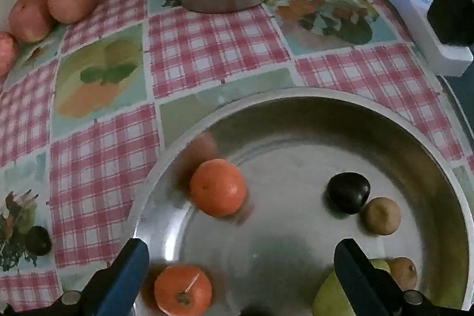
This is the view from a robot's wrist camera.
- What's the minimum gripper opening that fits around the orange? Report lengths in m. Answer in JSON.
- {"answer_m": 0.038}
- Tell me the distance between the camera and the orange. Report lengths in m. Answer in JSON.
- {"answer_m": 0.162}
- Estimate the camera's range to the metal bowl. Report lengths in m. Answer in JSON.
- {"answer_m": 0.175}
